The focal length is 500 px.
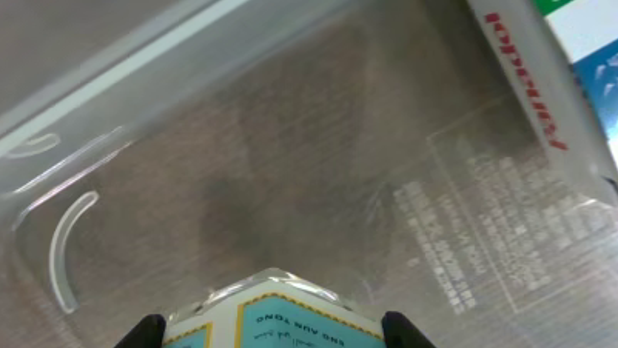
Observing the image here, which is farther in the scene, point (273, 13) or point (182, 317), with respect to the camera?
point (273, 13)

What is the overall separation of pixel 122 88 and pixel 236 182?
3.5cm

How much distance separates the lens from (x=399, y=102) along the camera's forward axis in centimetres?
11.6

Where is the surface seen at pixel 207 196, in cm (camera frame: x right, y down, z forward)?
(-2.5, 0.5, 12.0)

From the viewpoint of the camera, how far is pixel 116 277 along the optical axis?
0.124 m

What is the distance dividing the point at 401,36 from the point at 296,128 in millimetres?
31

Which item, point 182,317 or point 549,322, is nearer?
point 182,317

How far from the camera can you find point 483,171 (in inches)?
4.73

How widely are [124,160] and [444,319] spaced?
3.48 inches

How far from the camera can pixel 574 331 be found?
0.426 ft

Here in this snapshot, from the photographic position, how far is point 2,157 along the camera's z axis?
117 mm

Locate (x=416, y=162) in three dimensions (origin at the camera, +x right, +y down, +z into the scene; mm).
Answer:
(25, -3, 119)

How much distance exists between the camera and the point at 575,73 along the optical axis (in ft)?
0.258

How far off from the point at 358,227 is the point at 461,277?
0.095 feet

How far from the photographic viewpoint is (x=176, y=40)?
0.112 metres

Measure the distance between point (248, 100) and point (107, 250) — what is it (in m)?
0.052

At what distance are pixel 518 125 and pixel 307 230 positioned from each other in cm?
5.5

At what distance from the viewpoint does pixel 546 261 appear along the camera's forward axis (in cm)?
12.5

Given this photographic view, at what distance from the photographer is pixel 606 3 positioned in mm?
77

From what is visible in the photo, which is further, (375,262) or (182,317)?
(375,262)

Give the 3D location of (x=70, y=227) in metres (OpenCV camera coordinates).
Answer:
(-0.060, 0.013, 0.121)
